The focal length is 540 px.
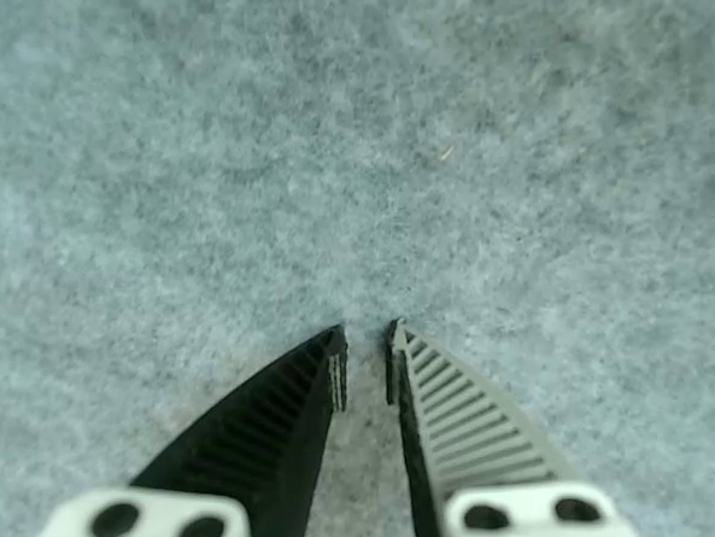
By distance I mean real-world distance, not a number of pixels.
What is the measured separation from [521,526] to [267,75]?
0.103 metres

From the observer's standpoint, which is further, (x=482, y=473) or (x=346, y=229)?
(x=346, y=229)

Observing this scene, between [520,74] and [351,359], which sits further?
[351,359]

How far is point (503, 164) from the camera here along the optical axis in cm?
12.5

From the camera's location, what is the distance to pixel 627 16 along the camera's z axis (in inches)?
4.18

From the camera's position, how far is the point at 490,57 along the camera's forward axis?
0.105m

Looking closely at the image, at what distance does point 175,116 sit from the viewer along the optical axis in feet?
0.414

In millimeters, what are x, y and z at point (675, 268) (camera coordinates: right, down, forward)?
(69, 0, 119)

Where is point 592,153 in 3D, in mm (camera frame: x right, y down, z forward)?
(50, -24, 115)

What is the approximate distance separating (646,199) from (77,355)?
5.15 inches

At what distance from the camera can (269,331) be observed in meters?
0.143

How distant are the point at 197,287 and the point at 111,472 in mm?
49

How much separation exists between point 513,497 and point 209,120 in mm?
100

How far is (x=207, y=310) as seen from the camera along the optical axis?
13.9 cm

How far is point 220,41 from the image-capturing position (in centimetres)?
12.1

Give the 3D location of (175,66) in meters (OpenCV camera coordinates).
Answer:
(-0.041, -0.046, 0.123)

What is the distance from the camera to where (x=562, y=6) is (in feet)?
0.338

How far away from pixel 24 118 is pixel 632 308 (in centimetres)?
14.4

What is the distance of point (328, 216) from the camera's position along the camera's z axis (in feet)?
0.441

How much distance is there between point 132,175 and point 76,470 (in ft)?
0.241

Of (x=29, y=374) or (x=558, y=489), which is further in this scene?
(x=29, y=374)
